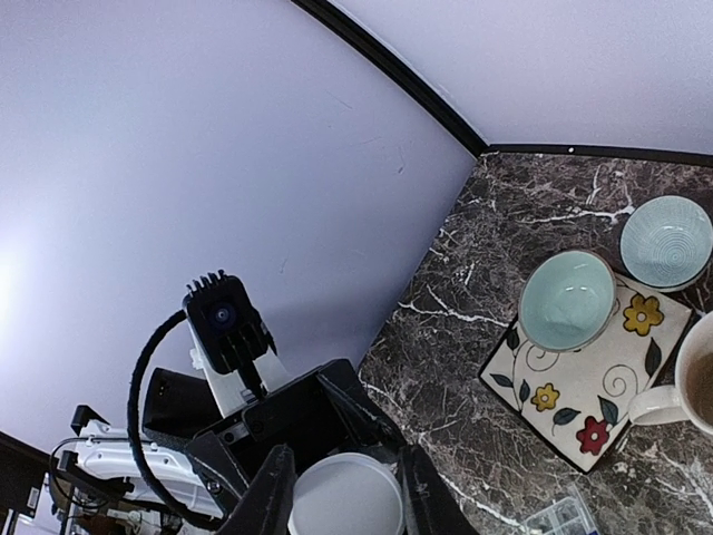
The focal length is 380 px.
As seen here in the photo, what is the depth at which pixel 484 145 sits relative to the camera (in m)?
0.74

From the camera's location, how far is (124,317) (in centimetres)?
57.6

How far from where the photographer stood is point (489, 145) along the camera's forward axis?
740mm

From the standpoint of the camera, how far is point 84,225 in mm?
518

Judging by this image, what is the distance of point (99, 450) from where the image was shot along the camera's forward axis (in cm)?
33.2

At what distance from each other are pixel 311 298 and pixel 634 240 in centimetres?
53.5

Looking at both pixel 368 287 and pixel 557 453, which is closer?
pixel 557 453

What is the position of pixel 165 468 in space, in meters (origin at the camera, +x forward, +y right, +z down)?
(0.314, -0.179, 0.198)

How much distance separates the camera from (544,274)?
0.41m

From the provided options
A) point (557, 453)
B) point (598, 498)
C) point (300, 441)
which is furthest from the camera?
point (557, 453)

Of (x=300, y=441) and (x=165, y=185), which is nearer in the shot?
(x=300, y=441)

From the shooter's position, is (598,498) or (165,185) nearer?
(598,498)

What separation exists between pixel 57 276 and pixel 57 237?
0.07 metres

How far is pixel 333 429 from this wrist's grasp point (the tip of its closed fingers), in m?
0.12

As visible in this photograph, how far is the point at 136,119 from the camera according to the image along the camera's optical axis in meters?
0.52

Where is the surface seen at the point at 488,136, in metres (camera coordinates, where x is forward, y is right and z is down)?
(0.716, 0.292, -0.270)

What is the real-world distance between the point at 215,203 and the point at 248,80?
21.4 cm

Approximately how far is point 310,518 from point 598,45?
51.7cm

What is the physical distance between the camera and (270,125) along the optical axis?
0.60 m

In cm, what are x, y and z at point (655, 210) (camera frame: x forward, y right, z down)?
(32.6, 34.5, -6.5)

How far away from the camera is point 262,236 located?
64.2cm

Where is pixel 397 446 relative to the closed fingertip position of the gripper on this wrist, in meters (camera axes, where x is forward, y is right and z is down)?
(0.055, 0.021, 0.023)

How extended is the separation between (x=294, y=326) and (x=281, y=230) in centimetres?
18.0

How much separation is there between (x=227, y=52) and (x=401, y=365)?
60.0 cm

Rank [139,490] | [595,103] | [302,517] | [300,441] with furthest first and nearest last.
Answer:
1. [595,103]
2. [139,490]
3. [300,441]
4. [302,517]

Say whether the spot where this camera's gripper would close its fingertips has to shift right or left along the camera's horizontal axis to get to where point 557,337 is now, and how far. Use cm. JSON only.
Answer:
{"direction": "right", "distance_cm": 23.4}

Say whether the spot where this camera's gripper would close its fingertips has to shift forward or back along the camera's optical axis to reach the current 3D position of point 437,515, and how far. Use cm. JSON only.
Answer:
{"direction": "back", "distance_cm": 3.3}
